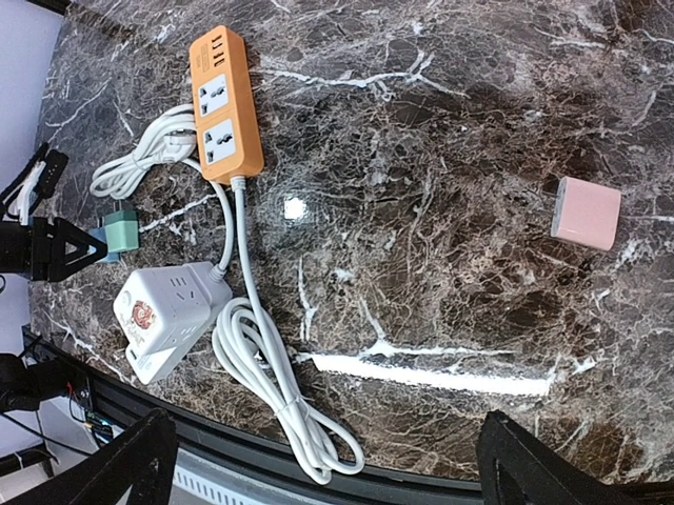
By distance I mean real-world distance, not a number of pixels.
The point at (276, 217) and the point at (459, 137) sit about 0.165 meters from each other.
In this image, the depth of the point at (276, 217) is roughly 0.310 meters.
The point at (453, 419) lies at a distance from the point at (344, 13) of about 0.362 meters.
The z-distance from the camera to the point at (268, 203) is 0.314 meters.
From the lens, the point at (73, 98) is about 0.465 meters away.
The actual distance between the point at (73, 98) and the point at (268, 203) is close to 0.459 meters.
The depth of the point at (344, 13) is 0.281 meters.
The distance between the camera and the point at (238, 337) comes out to 0.279 meters.
